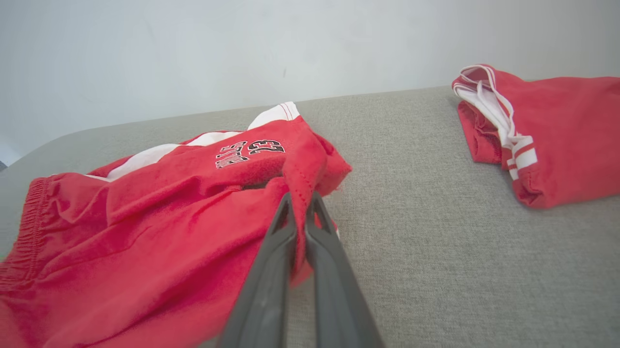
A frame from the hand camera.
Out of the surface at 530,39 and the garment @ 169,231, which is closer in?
The garment @ 169,231 is nearer the lens.
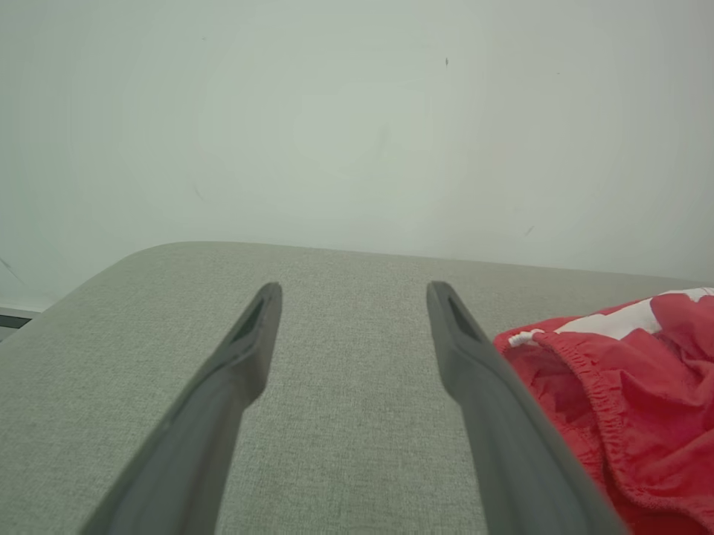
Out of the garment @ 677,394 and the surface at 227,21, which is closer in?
The garment @ 677,394 is nearer the lens.
